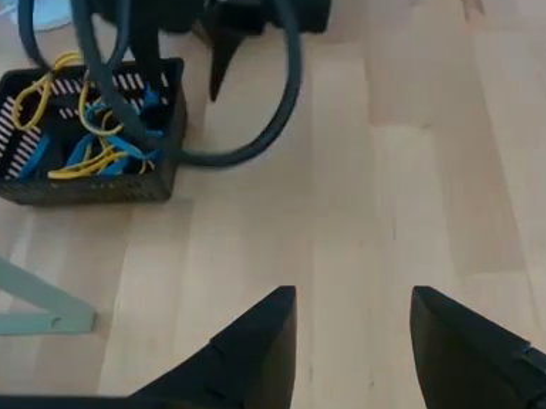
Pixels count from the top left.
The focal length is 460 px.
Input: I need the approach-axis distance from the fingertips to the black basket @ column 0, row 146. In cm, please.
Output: Roughly 26.3 centimetres.
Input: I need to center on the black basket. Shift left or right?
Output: Left.
